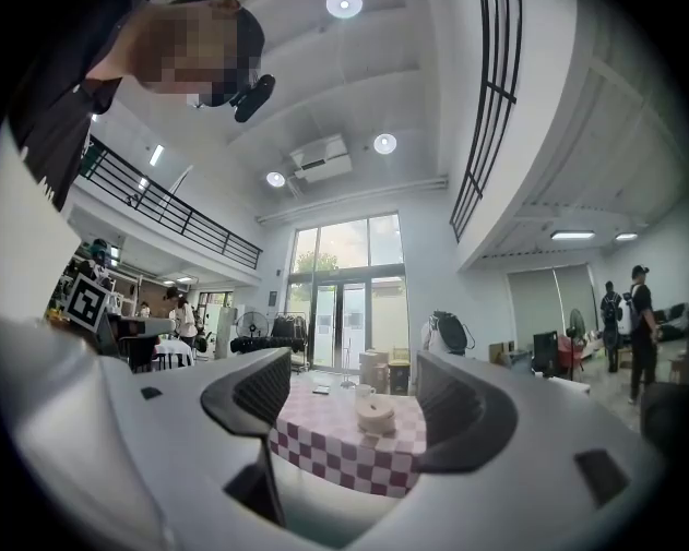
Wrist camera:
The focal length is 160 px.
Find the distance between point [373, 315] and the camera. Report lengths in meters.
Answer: approx. 3.894 meters
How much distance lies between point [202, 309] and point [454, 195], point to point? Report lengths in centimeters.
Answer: approx. 1082.5 centimeters
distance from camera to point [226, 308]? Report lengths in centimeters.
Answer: approx. 482.9 centimeters
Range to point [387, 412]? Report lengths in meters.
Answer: approx. 0.552 meters
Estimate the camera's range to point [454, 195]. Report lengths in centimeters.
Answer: approx. 322.8 centimeters
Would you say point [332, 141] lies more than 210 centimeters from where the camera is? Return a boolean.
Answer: true
